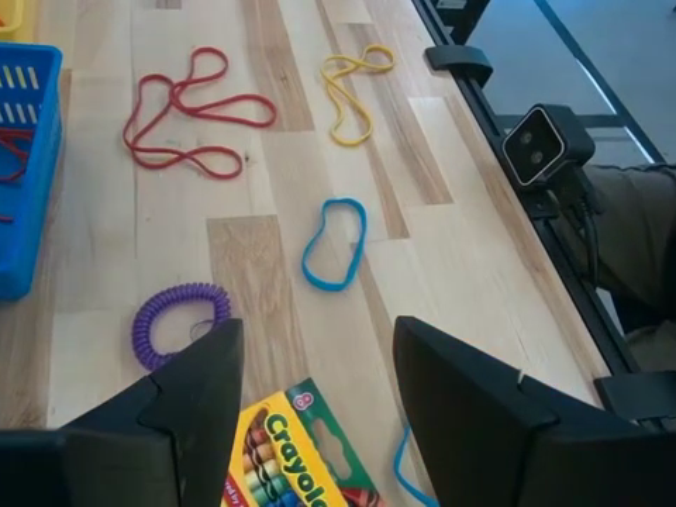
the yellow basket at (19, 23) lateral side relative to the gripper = left
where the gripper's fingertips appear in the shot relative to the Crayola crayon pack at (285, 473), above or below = above
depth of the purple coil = 25.9 cm
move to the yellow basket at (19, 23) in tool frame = left 17.2 cm, then up 9.6 cm, then forward 21.0 cm
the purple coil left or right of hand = left
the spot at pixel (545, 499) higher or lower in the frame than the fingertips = lower
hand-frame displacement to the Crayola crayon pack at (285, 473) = left 0.9 cm, then down 11.2 cm, then forward 6.9 cm
